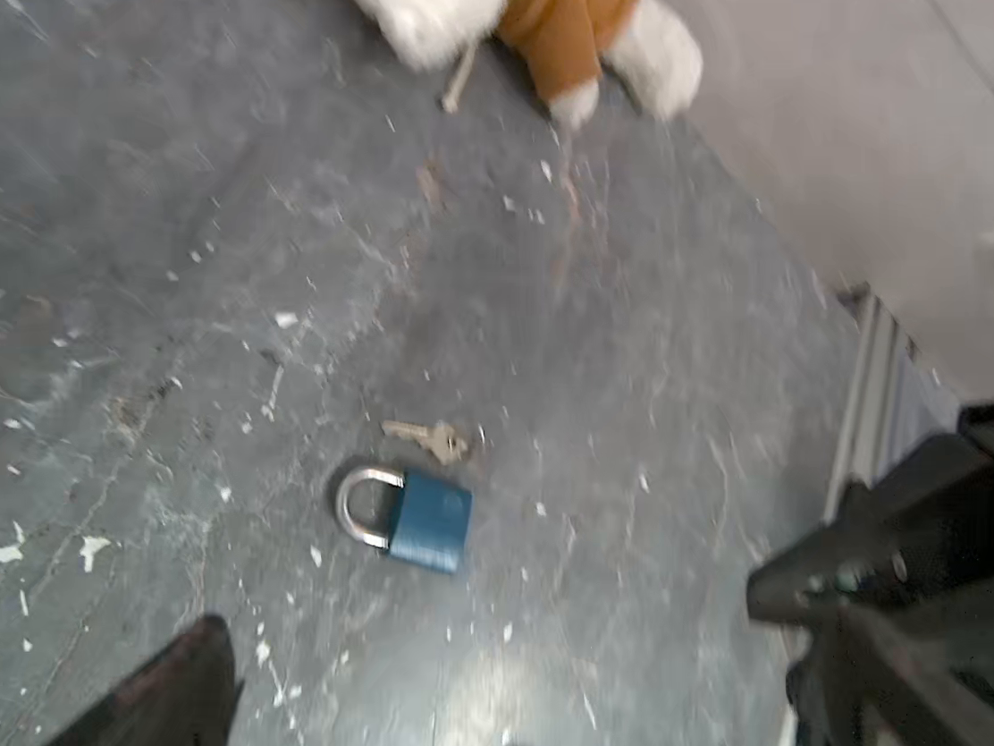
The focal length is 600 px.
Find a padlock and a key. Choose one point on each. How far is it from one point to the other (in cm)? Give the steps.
Padlock: at (425, 534), depth ~ 27.5 cm
Key: at (437, 437), depth ~ 30.8 cm
Offset across the image ~ 3.5 cm
Depth offset = 30.8 - 27.5 = 3.3 cm
Straight-line distance = sqrt(offset across the image**2 + depth offset**2) = sqrt(3.5**2 + 3.3**2) = 4.8 cm
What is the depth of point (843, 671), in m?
0.092
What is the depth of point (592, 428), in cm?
36.6
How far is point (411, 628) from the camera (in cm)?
27.1
